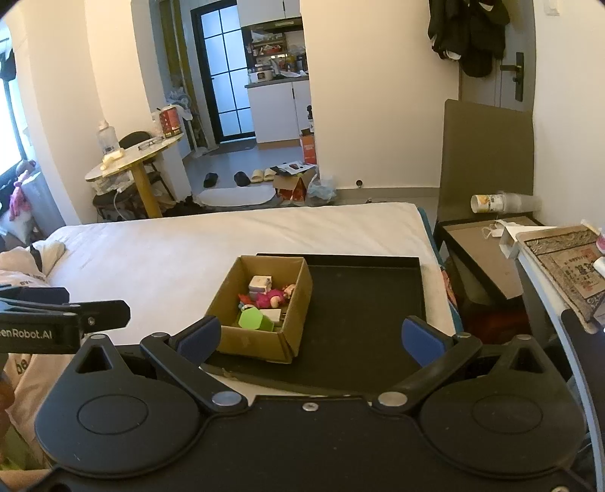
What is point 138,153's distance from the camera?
1056 millimetres

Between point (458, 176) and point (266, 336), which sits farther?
point (458, 176)

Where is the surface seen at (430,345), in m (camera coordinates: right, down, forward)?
(0.046, 0.037, 0.096)

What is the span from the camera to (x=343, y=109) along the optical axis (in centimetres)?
154.9

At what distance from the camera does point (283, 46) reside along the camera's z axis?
255.0 centimetres

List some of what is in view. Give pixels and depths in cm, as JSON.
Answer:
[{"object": "green block", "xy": [255, 320], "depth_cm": 48.8}, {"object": "tray", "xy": [363, 303], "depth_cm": 58.4}]

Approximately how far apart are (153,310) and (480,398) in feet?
2.407

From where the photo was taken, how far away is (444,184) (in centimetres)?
85.3

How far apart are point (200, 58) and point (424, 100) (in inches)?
109.91

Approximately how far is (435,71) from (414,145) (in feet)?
1.664

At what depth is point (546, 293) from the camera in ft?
0.849

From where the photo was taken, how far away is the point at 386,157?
1.705 metres

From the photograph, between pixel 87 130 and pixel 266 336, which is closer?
pixel 266 336

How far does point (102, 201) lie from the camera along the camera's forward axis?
4.882ft

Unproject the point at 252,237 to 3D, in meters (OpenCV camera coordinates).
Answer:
(-0.176, -0.037, 0.839)

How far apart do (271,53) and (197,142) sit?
4.689 ft

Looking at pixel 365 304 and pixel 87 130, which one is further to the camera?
pixel 87 130

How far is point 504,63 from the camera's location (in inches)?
30.74
